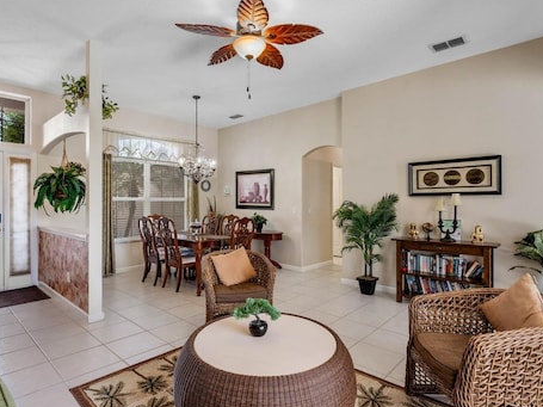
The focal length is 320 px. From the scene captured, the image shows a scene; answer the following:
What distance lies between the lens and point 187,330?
327 centimetres

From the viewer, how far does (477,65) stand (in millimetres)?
3912

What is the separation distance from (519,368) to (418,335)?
560 mm

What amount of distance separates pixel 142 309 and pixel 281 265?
10.1 ft

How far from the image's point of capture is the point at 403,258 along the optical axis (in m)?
4.28

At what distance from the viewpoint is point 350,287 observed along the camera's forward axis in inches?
198

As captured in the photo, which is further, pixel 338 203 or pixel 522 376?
pixel 338 203

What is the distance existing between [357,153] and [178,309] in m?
3.37

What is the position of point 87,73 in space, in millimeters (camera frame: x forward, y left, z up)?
(3449, 2010, 1419)

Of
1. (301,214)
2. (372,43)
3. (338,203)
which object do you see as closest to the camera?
(372,43)

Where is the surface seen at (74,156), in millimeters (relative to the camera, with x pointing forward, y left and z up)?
(5166, 3215, 758)

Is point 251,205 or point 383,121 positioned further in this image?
point 251,205

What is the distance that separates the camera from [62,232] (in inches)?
159

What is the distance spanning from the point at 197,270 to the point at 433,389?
3236 mm

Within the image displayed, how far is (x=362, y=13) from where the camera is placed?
3.00m

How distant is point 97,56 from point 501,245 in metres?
5.01

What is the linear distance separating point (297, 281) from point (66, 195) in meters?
3.57

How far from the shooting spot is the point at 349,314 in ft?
12.5

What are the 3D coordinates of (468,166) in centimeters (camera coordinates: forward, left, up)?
(401, -239, 45)

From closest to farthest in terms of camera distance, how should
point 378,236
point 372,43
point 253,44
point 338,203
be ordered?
point 253,44
point 372,43
point 378,236
point 338,203

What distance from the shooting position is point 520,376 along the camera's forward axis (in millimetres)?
1600

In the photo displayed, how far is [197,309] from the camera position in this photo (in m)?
3.87

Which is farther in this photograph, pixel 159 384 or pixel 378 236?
pixel 378 236
